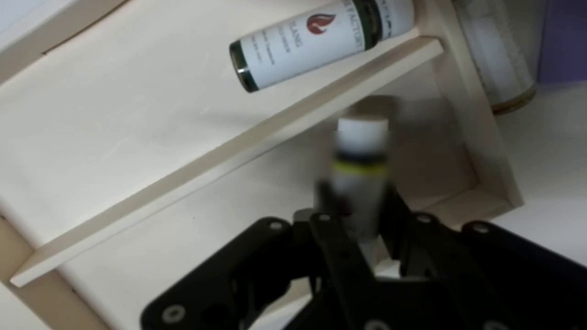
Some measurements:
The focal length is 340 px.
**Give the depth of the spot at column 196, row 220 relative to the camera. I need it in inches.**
7.4 inches

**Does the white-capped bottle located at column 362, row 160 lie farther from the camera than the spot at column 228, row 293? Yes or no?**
yes

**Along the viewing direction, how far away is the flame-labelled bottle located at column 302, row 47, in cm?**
13.5 centimeters

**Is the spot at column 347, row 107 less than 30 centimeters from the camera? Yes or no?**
yes

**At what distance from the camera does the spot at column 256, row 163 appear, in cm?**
17.8 centimeters

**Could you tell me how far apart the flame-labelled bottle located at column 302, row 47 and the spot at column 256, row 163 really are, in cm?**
6.7 centimeters

